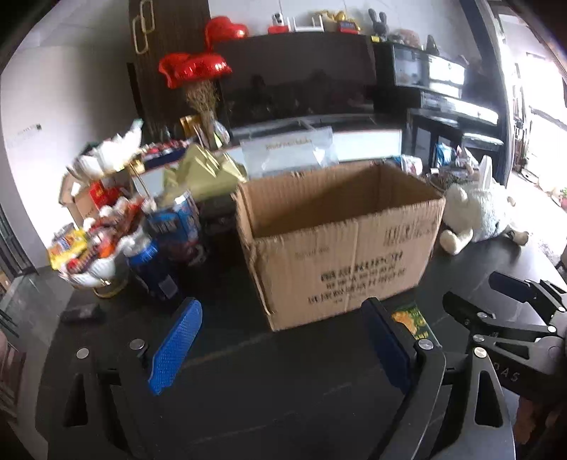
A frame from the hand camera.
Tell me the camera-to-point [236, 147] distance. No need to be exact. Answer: 127 cm
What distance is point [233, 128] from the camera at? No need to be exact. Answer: 142 cm
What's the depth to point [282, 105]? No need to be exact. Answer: 136 cm
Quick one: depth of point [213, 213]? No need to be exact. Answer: 38 cm
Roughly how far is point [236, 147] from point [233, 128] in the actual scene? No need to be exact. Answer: 29 cm
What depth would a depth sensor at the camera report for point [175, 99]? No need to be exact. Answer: 125 cm
